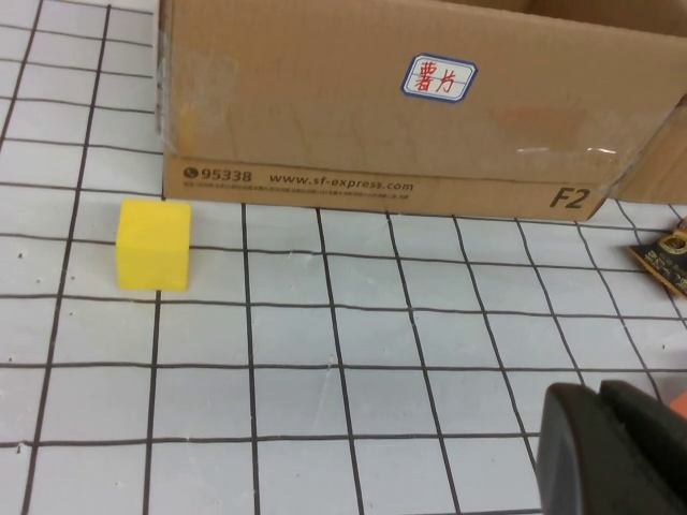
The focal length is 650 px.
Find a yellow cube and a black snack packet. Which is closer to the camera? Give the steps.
Yellow cube: pixel (154, 235), depth ~ 34.1 cm
Black snack packet: pixel (663, 256), depth ~ 46.3 cm
Compare the depths: 34.1 < 46.3
Closer to the camera: yellow cube
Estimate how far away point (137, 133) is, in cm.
44.0
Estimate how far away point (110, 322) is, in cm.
34.2
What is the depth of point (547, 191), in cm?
44.8
